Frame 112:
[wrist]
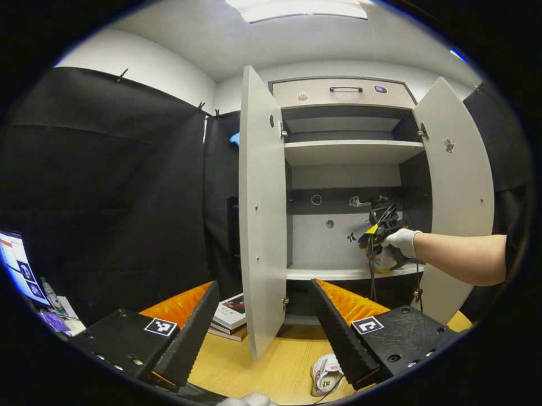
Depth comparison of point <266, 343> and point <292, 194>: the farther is point <292, 194>.
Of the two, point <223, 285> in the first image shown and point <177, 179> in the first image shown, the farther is point <223, 285> in the first image shown.
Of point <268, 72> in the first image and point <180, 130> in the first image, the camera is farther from point <268, 72> in the first image.
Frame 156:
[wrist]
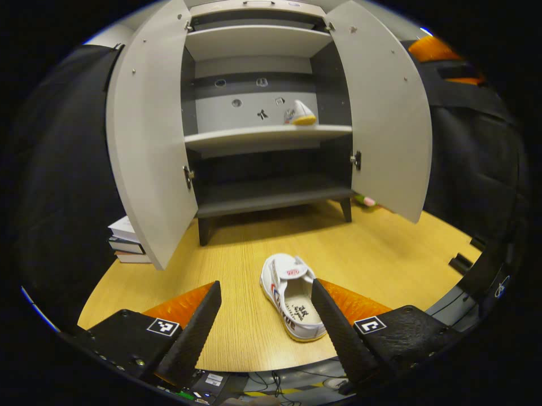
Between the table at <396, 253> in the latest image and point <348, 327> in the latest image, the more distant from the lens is the table at <396, 253> in the latest image.
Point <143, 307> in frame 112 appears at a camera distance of 23.6 inches.
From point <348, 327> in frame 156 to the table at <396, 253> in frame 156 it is 15.2 inches.
